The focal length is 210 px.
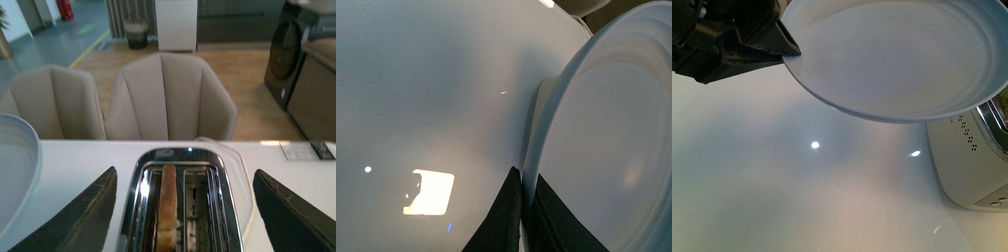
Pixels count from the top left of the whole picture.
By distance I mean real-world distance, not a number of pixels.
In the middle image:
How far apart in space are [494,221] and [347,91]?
32.5 centimetres

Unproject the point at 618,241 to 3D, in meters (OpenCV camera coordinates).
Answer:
(0.092, 0.090, 0.166)

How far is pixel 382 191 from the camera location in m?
0.314

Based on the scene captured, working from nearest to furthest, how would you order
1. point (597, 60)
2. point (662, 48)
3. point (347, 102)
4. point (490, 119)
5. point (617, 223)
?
point (597, 60), point (662, 48), point (617, 223), point (347, 102), point (490, 119)

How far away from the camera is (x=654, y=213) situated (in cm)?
18.2

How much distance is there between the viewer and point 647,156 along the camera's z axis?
0.567 feet

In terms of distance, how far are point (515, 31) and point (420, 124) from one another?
28.6 centimetres

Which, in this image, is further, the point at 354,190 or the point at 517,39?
the point at 517,39

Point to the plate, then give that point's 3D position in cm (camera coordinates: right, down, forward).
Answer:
(609,146), at (7.3, 1.2, 14.5)

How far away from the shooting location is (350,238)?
0.954 ft

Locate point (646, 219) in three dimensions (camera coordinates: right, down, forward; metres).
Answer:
(0.123, 0.078, 0.180)

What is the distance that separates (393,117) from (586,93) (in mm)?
298

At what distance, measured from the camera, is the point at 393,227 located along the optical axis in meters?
0.321

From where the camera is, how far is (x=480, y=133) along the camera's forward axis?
408mm

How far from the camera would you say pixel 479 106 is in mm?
408

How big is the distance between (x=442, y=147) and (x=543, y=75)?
0.289 m

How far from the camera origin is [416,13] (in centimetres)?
34.8

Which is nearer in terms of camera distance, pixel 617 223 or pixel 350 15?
pixel 617 223
